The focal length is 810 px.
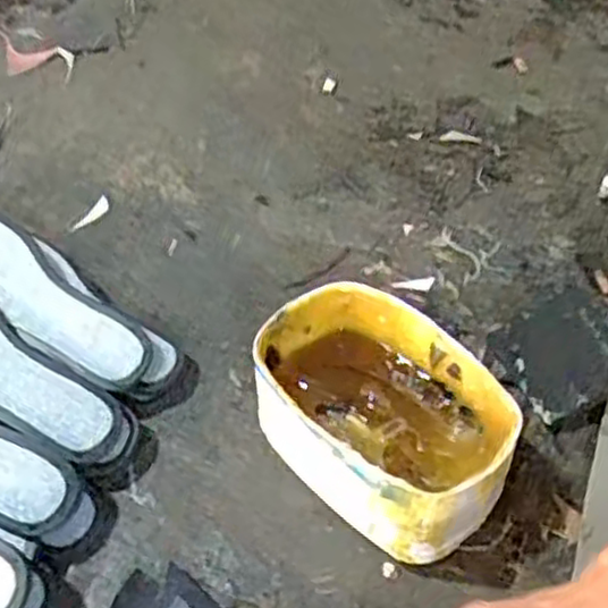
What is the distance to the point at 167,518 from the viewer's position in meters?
0.620

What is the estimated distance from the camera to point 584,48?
1.043m

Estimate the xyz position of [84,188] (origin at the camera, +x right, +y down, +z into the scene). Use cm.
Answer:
(-23.2, -12.0, 88.0)

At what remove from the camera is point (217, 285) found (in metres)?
0.785

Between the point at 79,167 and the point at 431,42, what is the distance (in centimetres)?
45.7

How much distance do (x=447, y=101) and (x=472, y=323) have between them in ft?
1.101

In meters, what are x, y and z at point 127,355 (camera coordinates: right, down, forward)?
(-0.145, 0.043, 0.670)

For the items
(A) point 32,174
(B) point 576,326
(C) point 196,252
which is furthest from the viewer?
(A) point 32,174

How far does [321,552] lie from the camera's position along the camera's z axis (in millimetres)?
601

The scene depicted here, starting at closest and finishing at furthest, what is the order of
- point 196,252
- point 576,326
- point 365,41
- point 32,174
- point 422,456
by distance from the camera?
point 422,456
point 576,326
point 196,252
point 32,174
point 365,41

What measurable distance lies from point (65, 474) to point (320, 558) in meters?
0.201

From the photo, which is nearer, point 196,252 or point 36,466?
point 36,466

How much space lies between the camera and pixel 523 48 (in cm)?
102.7

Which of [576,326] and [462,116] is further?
[462,116]

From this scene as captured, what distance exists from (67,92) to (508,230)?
1.740 ft

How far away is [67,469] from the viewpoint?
601 millimetres

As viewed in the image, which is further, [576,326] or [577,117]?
[577,117]

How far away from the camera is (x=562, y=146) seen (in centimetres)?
89.5

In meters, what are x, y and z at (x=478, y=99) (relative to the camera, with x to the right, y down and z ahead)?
(0.201, -0.234, 0.960)

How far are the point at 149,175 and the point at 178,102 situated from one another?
0.116 metres

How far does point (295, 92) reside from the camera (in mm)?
975

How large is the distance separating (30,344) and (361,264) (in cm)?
31.5

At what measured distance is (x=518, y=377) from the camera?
26.60 inches
